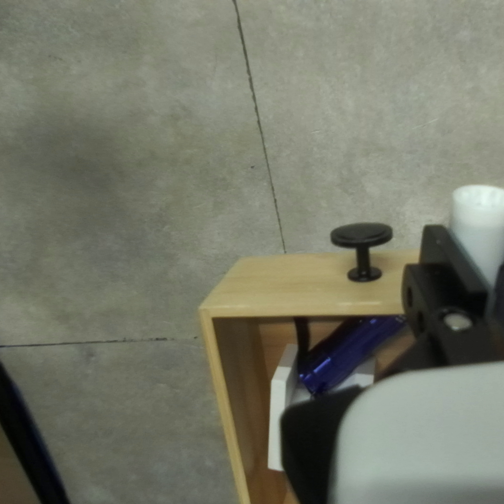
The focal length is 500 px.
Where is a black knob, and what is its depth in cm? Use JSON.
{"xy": [364, 235], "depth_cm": 24.3}
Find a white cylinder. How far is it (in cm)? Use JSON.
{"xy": [485, 203], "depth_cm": 14.9}
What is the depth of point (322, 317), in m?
0.304
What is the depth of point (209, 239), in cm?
40.2
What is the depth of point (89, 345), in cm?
48.3
